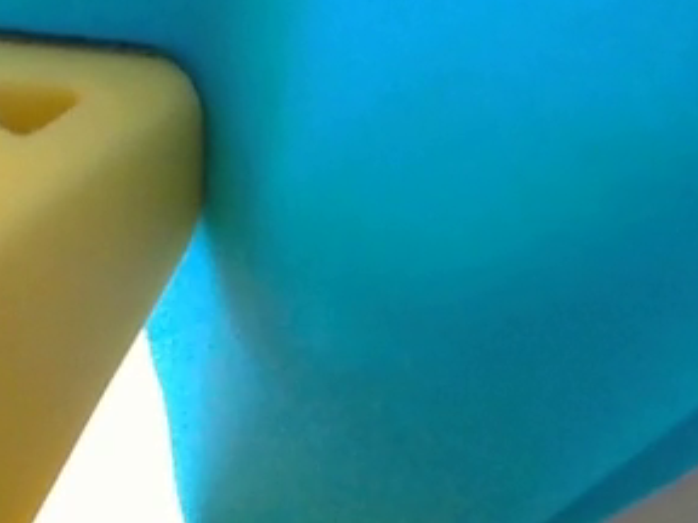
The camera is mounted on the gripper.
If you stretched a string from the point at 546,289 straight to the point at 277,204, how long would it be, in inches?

0.7 in

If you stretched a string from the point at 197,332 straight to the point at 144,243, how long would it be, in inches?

0.6 in

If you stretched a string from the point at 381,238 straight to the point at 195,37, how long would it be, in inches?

0.7 in

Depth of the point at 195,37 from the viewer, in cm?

5.9 cm

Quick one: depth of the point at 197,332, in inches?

3.0 in

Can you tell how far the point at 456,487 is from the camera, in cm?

6.4 cm

